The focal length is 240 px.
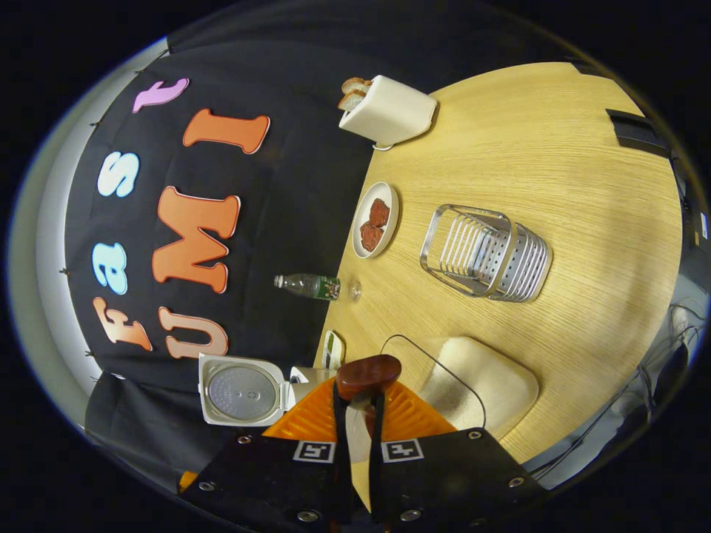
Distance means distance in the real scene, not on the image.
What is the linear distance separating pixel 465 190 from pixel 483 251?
0.463ft

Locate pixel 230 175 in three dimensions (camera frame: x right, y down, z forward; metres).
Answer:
(-0.404, -0.339, 0.640)

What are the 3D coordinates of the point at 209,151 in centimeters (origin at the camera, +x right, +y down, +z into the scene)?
(-48.3, -43.6, 58.5)

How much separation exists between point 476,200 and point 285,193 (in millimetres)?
607

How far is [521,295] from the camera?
18.2cm

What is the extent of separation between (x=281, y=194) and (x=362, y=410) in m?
0.746

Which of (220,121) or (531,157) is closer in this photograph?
(531,157)

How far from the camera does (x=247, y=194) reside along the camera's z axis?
26.82 inches

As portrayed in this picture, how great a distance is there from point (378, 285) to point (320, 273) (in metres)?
0.361

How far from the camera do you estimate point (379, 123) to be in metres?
0.408

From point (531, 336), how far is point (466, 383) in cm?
9.1

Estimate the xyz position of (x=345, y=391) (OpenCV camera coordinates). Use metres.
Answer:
(-0.005, 0.073, 0.105)

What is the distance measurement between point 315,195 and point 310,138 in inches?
9.07

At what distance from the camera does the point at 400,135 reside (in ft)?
1.457

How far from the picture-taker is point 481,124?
10.76 inches

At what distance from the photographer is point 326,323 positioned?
89.6 centimetres

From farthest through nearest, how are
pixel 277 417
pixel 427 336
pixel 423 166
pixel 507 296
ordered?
pixel 277 417
pixel 423 166
pixel 427 336
pixel 507 296

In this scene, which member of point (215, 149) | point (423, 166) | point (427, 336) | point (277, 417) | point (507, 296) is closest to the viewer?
point (507, 296)

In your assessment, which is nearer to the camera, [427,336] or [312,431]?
[312,431]

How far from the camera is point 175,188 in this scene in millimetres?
582

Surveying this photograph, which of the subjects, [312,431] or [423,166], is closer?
[312,431]

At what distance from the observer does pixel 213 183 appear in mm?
628

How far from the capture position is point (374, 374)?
10.8 cm
